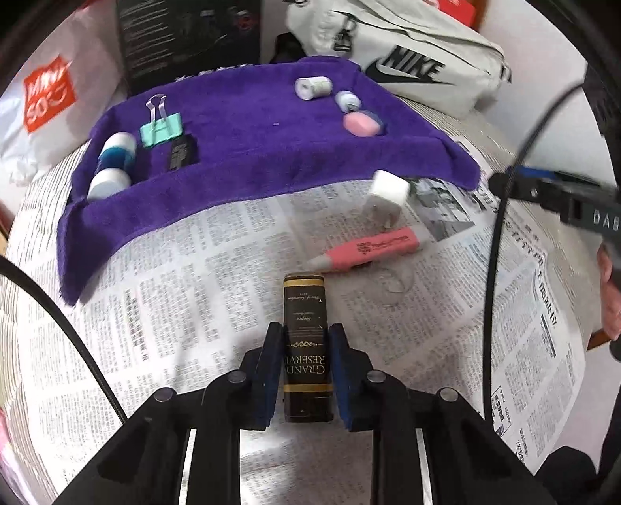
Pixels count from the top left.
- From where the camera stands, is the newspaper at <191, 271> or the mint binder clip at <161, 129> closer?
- the newspaper
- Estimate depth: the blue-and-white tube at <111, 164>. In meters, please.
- Around 0.134 meters.
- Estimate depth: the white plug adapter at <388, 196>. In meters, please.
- Its depth is about 0.156 meters.
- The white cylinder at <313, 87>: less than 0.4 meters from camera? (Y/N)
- Y
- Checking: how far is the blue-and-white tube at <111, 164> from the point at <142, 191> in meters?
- approx 0.061 meters
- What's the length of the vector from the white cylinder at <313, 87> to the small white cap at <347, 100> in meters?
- My estimate is 0.044 meters.
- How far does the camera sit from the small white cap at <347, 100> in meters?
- Depth: 0.228 meters.
